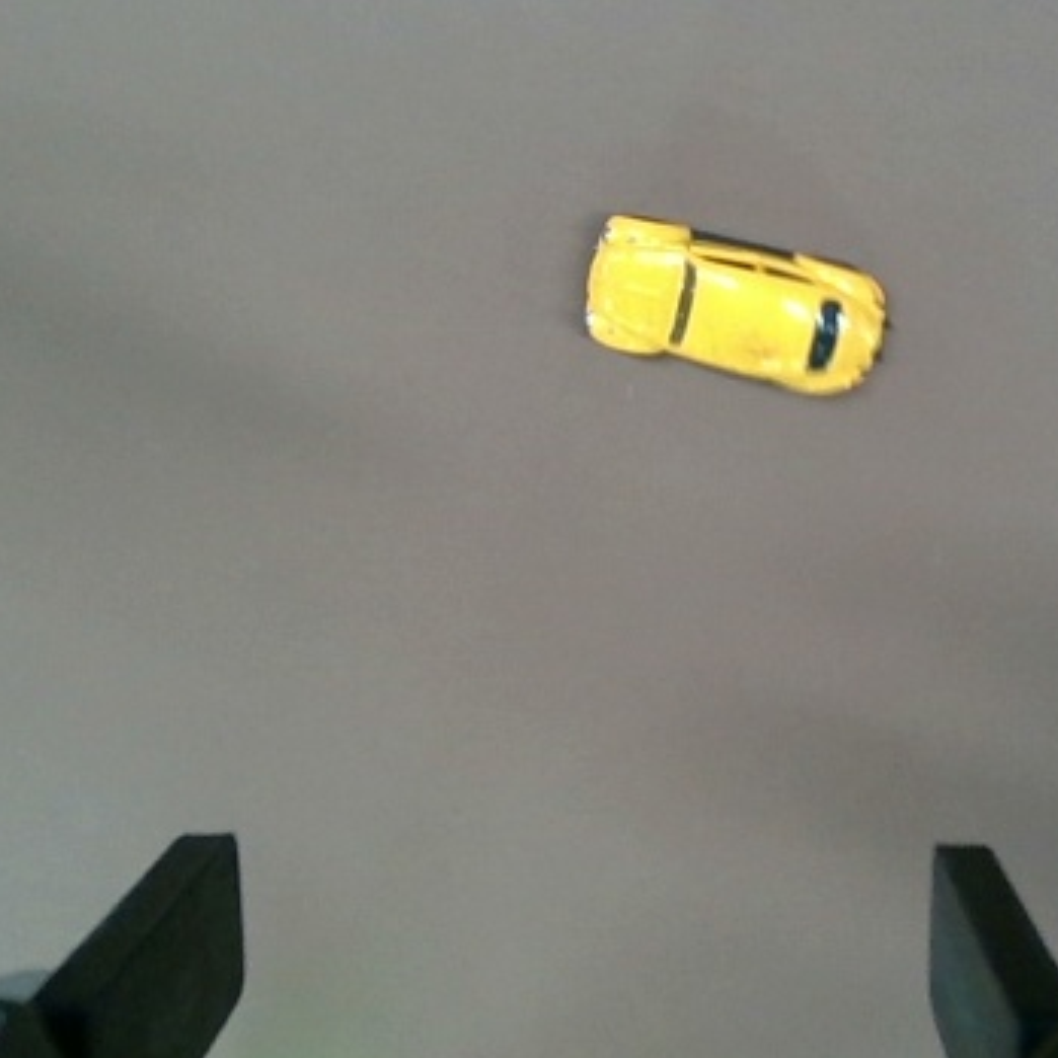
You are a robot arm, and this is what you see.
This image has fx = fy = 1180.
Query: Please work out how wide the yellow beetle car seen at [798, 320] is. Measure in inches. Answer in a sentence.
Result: The yellow beetle car seen at [798, 320] is roughly 1.8 in across.
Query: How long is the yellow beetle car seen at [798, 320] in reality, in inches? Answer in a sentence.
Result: The overall length of the yellow beetle car seen at [798, 320] works out to 4.1 in.
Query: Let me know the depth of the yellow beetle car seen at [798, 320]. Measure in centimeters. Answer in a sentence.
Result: The depth of the yellow beetle car seen at [798, 320] is 40.0 cm.
